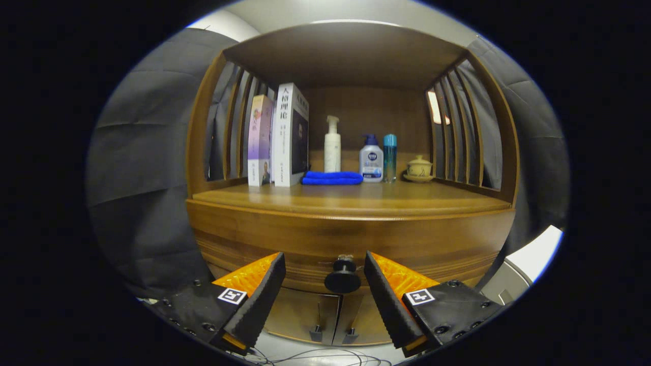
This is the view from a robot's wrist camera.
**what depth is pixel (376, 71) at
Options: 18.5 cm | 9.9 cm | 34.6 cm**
34.6 cm

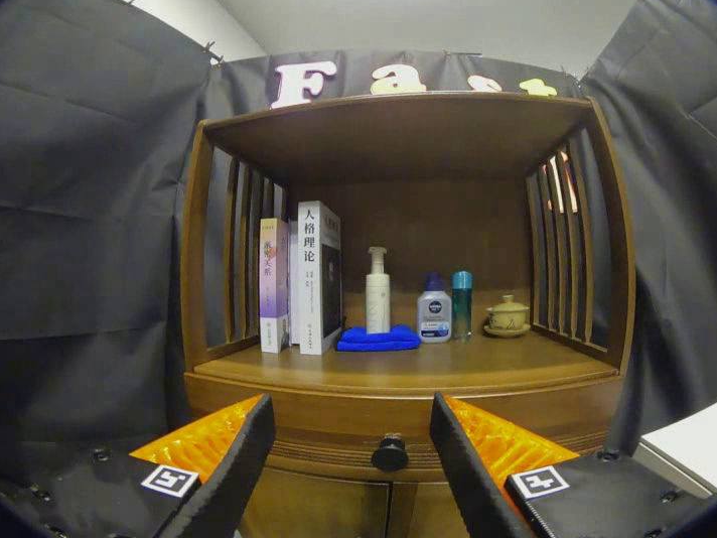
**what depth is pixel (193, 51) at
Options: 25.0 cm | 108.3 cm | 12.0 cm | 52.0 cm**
108.3 cm

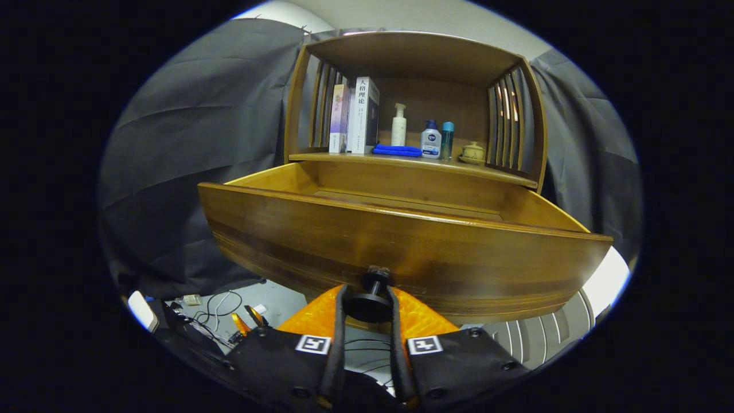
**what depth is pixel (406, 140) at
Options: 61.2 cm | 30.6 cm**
61.2 cm

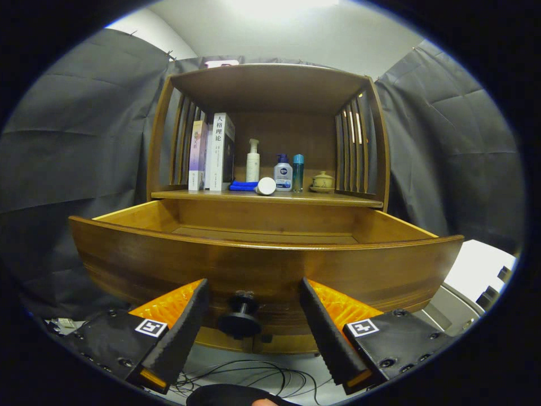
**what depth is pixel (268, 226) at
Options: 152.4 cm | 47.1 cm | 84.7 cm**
47.1 cm

